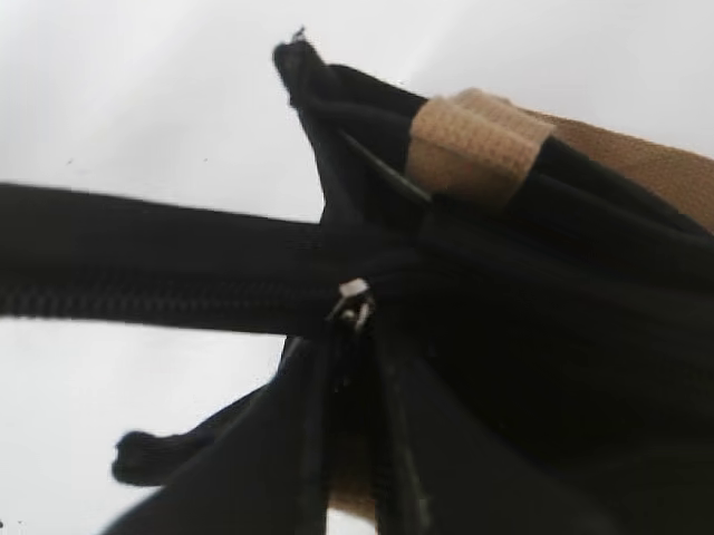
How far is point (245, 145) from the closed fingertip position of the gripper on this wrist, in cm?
21.3

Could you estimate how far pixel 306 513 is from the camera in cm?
5.7

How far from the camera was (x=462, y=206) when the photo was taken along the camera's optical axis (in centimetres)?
12.1

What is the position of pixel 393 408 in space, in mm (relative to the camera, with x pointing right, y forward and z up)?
(5, 83, -24)

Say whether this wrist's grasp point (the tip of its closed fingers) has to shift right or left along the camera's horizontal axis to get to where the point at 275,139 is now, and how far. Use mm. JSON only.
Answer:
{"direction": "left", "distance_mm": 46}

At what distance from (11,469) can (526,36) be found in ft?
1.209

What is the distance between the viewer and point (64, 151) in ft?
1.065

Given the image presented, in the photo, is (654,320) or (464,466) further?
(654,320)

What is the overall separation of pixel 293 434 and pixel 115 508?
279 millimetres

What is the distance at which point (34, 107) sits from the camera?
13.01 inches

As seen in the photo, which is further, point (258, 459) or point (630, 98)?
point (630, 98)

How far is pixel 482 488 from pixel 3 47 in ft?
1.280

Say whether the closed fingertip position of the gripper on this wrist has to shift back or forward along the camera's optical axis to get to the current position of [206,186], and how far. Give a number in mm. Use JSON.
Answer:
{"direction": "forward", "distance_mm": 187}

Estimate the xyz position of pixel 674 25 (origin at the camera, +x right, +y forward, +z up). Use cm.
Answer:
(15.8, 27.7, 11.2)

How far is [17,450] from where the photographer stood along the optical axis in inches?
12.18

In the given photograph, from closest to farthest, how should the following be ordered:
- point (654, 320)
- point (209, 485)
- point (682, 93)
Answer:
1. point (209, 485)
2. point (654, 320)
3. point (682, 93)

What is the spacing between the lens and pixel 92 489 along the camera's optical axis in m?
0.300

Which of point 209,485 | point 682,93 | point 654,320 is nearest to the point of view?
point 209,485

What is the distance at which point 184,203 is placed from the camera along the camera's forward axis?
12.20 inches

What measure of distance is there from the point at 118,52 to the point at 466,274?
29.2 centimetres

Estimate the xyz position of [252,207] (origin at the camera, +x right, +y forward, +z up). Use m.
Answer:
(-0.059, 0.303, 0.022)

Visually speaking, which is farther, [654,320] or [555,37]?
[555,37]

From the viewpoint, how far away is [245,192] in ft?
0.998

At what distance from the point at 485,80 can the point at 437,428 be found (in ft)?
0.814

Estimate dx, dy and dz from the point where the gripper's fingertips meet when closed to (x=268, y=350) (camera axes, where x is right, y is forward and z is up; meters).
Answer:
(-0.048, 0.172, -0.030)

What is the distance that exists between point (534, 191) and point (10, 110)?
1.102 feet

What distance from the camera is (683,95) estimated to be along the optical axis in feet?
0.895
